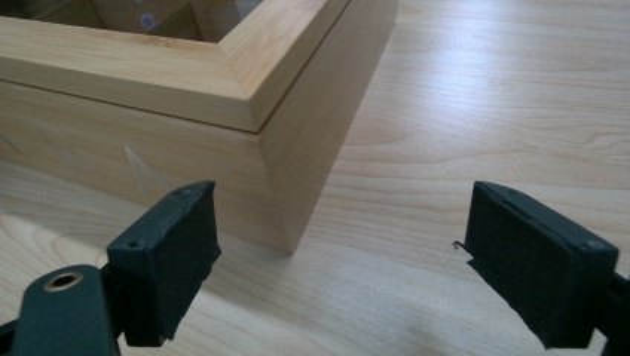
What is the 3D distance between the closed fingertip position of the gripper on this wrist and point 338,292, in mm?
51

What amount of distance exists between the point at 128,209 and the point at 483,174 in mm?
193

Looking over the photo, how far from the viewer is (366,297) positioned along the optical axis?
13.7 centimetres

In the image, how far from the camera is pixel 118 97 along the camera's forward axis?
0.109m

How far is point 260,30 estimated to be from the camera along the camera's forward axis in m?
0.113

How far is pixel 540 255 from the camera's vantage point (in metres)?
0.067

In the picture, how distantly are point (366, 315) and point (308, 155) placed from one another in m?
0.072

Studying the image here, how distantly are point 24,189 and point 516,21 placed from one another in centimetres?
37.5

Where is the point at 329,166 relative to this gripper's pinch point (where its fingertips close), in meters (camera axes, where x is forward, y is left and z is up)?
(0.064, 0.001, 0.012)

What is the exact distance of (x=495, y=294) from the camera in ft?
0.436

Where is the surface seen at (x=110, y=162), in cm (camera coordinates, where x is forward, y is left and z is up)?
(15.1, 9.6, 0.7)

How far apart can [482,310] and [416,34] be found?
22.0 cm

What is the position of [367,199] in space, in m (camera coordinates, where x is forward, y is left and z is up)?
(0.168, -0.028, -0.011)

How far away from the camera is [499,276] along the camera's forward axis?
0.261 ft

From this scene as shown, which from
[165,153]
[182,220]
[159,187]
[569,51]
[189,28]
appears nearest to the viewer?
[182,220]

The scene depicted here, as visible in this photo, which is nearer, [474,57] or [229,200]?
[229,200]

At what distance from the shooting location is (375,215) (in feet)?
0.531

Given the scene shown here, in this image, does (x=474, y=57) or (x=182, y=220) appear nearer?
(x=182, y=220)

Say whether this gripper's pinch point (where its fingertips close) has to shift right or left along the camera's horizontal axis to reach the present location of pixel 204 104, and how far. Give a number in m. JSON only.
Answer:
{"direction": "left", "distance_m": 0.042}

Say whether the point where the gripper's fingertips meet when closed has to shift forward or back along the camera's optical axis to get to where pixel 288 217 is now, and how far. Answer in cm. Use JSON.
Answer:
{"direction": "forward", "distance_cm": 2.4}

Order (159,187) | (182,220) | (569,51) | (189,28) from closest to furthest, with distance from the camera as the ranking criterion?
1. (182,220)
2. (159,187)
3. (189,28)
4. (569,51)

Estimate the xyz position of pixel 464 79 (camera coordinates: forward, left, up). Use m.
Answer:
(0.223, -0.104, 0.068)

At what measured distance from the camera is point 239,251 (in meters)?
0.156

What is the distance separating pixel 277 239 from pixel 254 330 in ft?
0.125

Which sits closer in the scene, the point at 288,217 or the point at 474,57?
the point at 288,217

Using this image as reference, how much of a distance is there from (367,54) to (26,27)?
171 millimetres

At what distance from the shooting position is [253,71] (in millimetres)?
98
